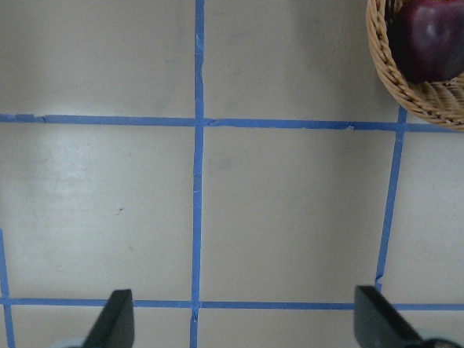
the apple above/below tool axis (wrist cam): 163 mm up.
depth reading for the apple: 332 mm.
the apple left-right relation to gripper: Right.
